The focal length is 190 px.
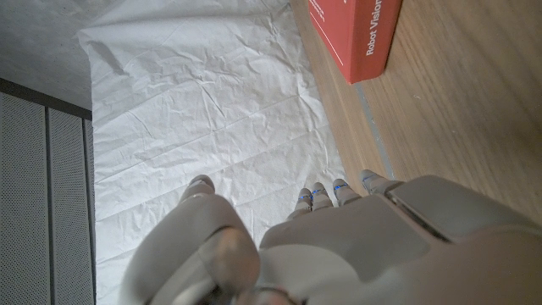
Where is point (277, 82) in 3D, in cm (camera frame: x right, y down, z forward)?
(1.7, -23.0, 59.3)

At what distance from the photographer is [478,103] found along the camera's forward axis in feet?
0.383

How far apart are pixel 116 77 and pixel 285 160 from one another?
74.0cm

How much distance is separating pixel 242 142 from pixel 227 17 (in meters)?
0.429

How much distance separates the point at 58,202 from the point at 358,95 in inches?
65.02

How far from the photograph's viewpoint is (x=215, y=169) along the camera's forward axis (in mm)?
587

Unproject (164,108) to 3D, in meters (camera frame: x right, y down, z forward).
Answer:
(-0.377, -0.174, 0.661)

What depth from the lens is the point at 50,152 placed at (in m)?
1.146

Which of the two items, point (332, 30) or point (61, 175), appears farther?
point (61, 175)

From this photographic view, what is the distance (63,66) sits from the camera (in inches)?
41.32

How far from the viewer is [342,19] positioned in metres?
0.182

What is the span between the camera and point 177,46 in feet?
2.283

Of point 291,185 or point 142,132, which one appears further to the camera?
point 142,132

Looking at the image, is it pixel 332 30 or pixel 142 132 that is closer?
pixel 332 30

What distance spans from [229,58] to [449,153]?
64.8cm

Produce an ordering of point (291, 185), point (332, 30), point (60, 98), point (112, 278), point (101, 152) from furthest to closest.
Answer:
point (60, 98)
point (101, 152)
point (112, 278)
point (291, 185)
point (332, 30)

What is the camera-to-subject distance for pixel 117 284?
1.896 ft

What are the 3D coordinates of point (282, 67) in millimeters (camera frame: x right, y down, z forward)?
(33, -276, 595)

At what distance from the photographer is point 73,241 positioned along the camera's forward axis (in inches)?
44.15

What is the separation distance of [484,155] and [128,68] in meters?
0.982

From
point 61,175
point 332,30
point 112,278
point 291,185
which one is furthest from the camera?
point 61,175

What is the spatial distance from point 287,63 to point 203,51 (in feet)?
1.017

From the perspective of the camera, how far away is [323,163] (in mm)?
535
